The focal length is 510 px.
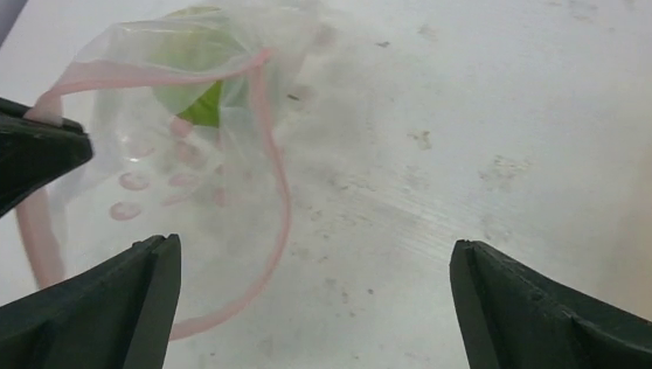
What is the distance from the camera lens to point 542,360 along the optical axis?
3.51 inches

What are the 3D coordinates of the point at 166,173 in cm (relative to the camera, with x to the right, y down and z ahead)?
(-15.0, -1.0, 47.8)

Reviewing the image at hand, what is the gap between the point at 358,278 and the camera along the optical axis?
39.9cm

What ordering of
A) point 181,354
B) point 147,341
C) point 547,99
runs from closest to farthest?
point 147,341 → point 547,99 → point 181,354

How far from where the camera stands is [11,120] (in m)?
0.19

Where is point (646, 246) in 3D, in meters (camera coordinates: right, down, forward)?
(0.218, 0.043, 0.343)

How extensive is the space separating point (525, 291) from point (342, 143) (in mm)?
340

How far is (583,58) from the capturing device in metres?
0.39

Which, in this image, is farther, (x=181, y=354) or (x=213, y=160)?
(x=213, y=160)

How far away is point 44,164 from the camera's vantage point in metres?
0.21

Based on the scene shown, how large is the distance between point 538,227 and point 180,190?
30.7cm

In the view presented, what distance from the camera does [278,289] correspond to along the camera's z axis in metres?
0.42

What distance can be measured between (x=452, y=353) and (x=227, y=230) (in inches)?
8.26

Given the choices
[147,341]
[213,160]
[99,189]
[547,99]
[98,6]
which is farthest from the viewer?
[98,6]

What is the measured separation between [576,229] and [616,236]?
0.03 m

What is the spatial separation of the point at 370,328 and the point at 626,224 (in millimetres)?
196

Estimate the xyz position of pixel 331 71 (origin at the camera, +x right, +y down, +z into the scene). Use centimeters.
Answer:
(0.5, -10.1, 45.5)

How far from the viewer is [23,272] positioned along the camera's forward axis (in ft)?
1.66

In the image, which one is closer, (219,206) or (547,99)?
(547,99)

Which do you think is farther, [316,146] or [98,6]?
[98,6]

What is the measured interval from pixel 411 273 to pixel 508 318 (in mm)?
287

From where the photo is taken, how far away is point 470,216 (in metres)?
0.39

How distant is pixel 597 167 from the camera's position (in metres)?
0.37
